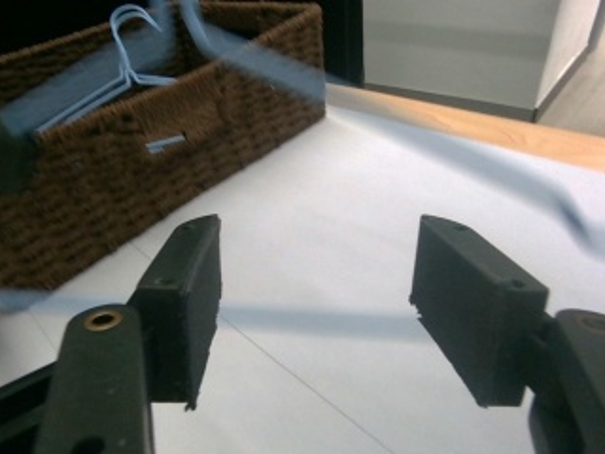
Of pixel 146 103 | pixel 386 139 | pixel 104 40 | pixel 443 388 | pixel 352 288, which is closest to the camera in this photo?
pixel 443 388

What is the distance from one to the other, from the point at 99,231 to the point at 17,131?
19.5 centimetres

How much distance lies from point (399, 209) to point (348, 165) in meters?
0.08

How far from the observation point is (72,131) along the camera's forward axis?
0.28 m

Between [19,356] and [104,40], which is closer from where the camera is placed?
[19,356]

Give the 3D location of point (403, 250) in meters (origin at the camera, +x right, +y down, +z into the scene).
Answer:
(0.075, 0.017, 0.309)

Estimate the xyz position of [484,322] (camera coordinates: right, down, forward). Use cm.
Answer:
(3.4, 1.8, 7.8)

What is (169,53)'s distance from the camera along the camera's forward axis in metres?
0.57

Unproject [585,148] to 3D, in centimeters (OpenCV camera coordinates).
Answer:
(27.9, -7.8, 41.8)

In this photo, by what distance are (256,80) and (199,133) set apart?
7.8cm

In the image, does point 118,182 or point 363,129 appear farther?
point 363,129

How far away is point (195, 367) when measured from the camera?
7.8cm

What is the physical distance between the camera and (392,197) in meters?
0.36

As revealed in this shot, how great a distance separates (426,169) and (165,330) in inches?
13.75

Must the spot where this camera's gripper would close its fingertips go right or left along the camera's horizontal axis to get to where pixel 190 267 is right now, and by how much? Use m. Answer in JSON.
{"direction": "left", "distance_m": 0.024}

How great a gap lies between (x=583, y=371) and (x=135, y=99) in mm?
318

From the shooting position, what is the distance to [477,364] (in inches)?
3.21

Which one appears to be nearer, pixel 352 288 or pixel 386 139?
pixel 352 288

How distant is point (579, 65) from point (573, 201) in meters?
2.05

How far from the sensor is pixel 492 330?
0.08 meters

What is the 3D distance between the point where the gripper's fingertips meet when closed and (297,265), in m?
0.20

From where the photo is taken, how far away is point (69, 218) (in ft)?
1.00

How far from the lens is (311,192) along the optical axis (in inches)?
14.90

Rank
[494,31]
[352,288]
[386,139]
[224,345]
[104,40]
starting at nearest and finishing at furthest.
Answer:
[224,345] → [352,288] → [386,139] → [104,40] → [494,31]

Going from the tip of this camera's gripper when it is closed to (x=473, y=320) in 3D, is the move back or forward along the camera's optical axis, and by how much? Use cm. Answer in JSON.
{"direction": "back", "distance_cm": 3.1}

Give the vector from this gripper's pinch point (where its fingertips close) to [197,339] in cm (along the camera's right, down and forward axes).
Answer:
(-2.3, 1.6, -3.3)

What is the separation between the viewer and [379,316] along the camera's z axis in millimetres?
266
